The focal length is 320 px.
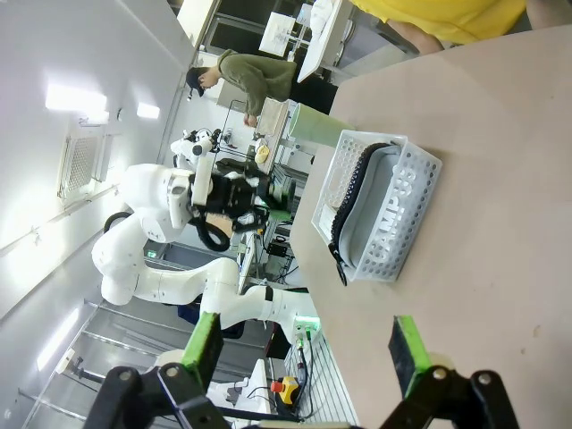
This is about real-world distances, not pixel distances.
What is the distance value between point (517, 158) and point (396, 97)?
36.8 cm

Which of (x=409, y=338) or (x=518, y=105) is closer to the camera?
(x=409, y=338)

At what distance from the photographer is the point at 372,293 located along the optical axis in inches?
20.28

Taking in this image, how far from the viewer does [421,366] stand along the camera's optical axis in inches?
3.75

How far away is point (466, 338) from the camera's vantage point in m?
0.292

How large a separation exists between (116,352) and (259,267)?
1.655 meters

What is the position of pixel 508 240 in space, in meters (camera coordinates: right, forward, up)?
(0.223, 0.272, -0.020)

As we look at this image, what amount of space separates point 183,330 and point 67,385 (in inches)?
53.75

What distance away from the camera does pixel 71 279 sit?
8.769 feet

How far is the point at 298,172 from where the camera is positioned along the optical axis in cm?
248.3

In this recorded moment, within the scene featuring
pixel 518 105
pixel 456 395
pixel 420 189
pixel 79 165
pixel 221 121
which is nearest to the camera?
pixel 456 395

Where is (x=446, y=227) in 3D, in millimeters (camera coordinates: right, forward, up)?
(202, 376, -8)

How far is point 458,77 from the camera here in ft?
1.320

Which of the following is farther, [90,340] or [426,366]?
[90,340]

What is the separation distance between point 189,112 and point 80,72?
2712 millimetres

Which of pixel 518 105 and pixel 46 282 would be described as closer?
pixel 518 105

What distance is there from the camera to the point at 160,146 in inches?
178.65

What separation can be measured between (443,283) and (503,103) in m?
0.232

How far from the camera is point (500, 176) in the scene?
0.989 ft

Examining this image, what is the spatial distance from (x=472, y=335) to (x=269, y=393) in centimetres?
88.2

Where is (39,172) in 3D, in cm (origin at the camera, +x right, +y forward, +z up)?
(-177.1, 182.6, 35.0)

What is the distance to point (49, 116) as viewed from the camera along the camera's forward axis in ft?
5.762

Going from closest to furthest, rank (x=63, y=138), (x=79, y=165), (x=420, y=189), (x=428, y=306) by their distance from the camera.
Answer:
(x=428, y=306) → (x=420, y=189) → (x=63, y=138) → (x=79, y=165)
